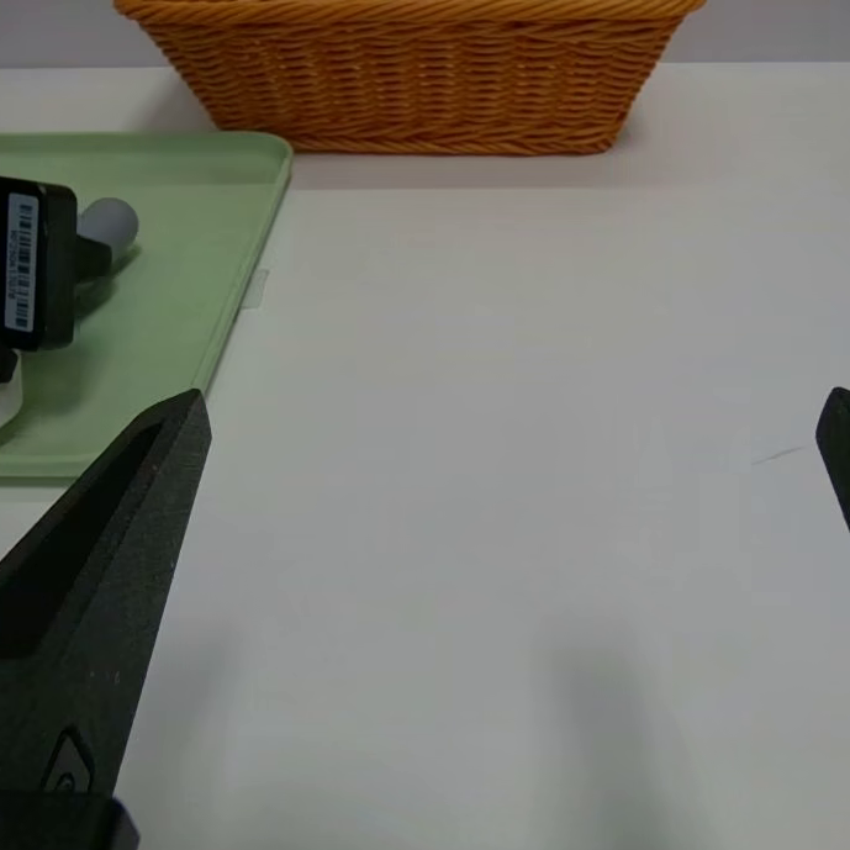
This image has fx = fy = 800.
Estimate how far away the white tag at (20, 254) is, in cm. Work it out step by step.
Actual span ≈ 4.1 cm
Edges: (17, 329), (23, 194)
Apparent span = √((23 − 17)² + (329 − 194)²) = 135 px
Depth = focal length × actual span ÷ apparent span = 800 × 4.1 ÷ 135 = 24.3 cm
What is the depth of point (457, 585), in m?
0.230
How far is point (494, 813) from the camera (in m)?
0.182
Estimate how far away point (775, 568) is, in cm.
23.3
